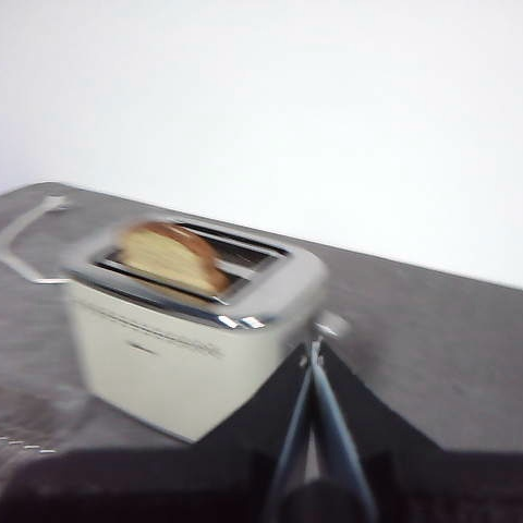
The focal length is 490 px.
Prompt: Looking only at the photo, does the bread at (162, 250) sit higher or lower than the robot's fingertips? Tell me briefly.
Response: The bread at (162, 250) is higher in the photo.

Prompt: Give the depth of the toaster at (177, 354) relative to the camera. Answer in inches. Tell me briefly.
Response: It's about 16.9 in away.

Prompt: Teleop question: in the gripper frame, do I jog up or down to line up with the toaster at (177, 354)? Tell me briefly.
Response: The gripper should go down.

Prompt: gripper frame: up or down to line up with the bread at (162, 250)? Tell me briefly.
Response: Shift down.

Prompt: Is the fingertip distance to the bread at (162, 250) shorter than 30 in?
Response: Yep

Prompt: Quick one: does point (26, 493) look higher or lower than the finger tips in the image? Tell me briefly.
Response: In the image, point (26, 493) appears lower than the finger tips.

